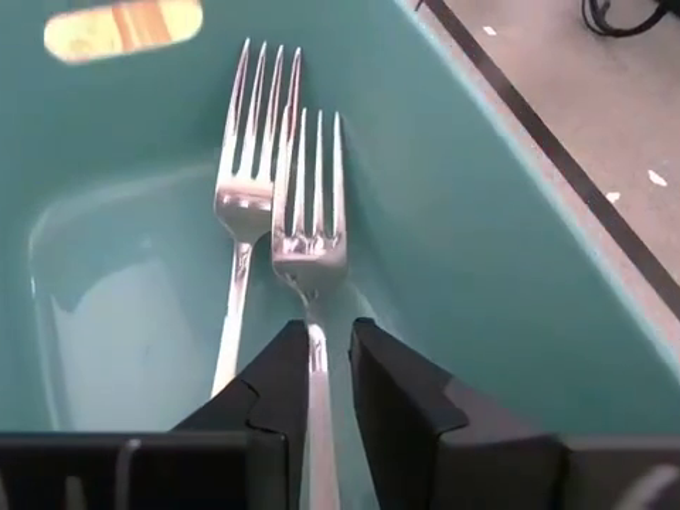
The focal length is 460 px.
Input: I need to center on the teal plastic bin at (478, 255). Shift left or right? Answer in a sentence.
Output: The lateral correction needed for the teal plastic bin at (478, 255) is to the right.
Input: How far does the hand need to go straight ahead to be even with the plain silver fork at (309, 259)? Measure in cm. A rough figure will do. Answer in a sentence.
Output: Projected onto the approach axis, the distance from the fingertips to the plain silver fork at (309, 259) comes to 3 cm.
